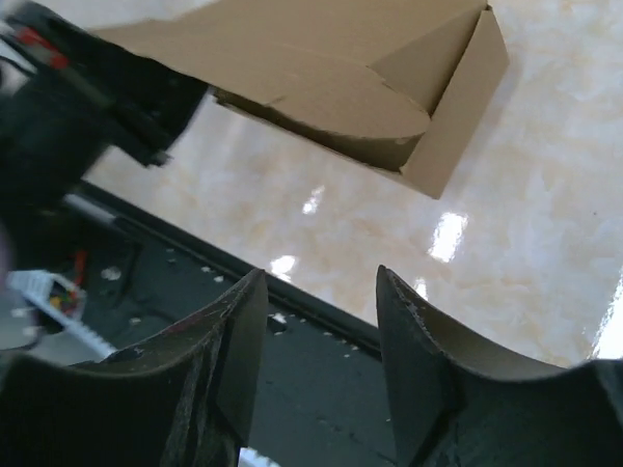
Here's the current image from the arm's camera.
In the gripper's forward direction, the gap from the tips to the cardboard at 379,62 measures 8 centimetres.
In the photo, the cardboard at 379,62 is found to the right of the gripper.
